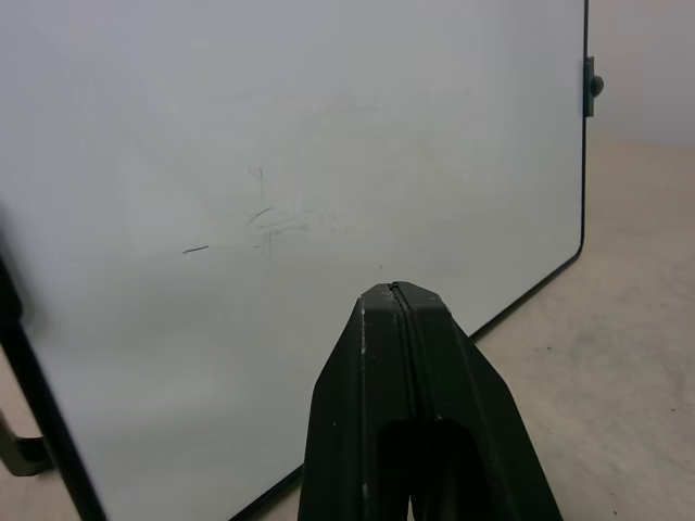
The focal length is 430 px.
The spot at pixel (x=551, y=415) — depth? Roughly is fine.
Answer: Roughly 20 cm.
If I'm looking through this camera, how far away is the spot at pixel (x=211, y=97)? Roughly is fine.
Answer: Roughly 12 cm.
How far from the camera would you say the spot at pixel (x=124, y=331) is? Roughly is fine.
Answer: Roughly 12 cm.
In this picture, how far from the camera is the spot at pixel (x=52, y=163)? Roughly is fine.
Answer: Roughly 10 cm.
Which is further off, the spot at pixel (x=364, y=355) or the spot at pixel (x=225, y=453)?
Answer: The spot at pixel (x=225, y=453).
